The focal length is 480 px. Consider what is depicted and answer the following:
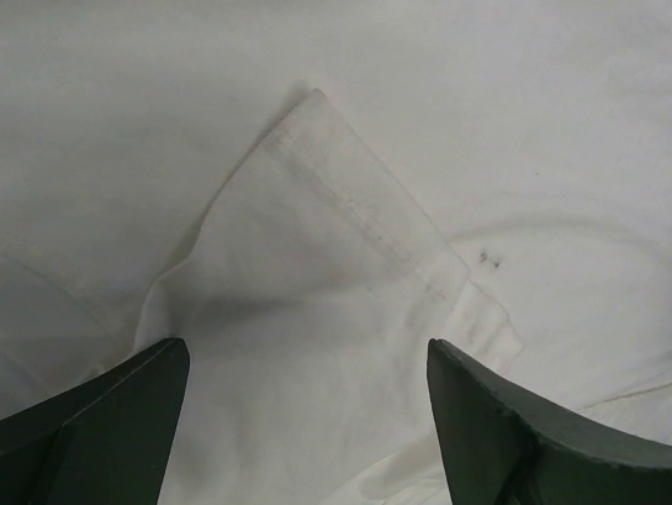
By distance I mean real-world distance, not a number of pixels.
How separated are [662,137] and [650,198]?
36mm

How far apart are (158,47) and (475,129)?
0.12 m

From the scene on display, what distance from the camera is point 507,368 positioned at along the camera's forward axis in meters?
0.26

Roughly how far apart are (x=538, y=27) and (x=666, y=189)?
0.17 meters

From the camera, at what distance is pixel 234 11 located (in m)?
0.13

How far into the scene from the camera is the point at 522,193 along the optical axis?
0.22 metres

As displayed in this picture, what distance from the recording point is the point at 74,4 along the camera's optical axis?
108mm

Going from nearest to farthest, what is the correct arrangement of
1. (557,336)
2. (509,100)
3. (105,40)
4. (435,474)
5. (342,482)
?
(105,40) → (509,100) → (342,482) → (435,474) → (557,336)

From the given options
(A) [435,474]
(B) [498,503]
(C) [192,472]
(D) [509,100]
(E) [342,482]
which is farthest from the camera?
(A) [435,474]

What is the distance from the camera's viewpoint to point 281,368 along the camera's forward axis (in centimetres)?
17.5

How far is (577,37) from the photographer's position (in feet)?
0.66

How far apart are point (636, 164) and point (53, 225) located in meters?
0.28

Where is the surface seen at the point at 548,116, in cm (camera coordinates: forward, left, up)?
(20.9, -9.1, 5.8)

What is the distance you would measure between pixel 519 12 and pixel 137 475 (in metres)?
0.19

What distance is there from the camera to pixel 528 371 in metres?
0.27

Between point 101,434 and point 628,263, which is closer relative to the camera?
point 101,434

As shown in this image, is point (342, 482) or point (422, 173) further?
point (342, 482)

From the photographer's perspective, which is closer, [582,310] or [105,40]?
[105,40]

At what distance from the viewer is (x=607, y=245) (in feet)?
0.90

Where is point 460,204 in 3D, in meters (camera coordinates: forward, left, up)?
(0.198, -0.051, 0.020)

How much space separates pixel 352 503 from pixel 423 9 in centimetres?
21.1

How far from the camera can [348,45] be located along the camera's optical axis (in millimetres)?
147

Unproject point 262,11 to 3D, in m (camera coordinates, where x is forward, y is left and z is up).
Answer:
(0.131, 0.020, 0.065)
